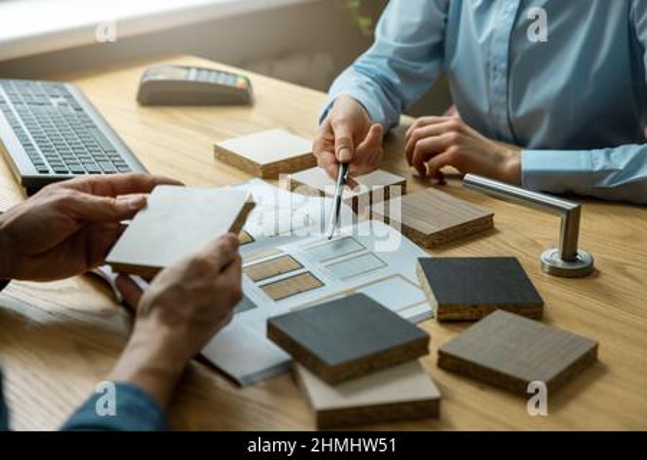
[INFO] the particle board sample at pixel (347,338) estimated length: 132 mm
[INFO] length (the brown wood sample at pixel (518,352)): 132 mm
